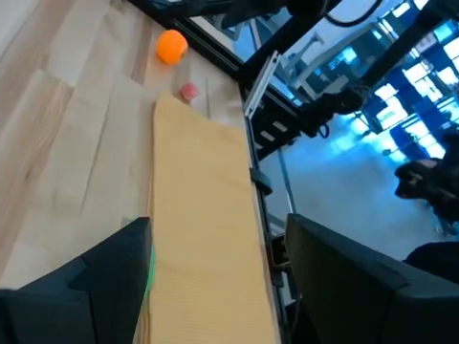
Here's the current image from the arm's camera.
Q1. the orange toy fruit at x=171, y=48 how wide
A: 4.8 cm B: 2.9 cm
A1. A

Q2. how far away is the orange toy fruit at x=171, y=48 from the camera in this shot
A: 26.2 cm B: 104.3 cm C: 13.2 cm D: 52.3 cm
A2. D

